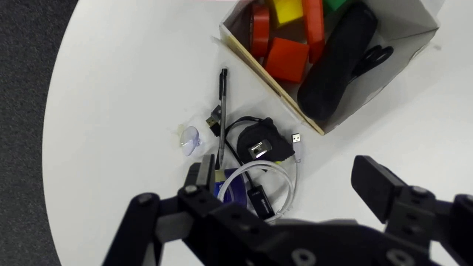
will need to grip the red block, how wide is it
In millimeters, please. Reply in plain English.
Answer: Close to 51 mm.
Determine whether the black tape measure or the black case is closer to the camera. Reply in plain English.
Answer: The black case is the nearer one.
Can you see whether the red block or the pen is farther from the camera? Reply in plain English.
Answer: The pen is more distant.
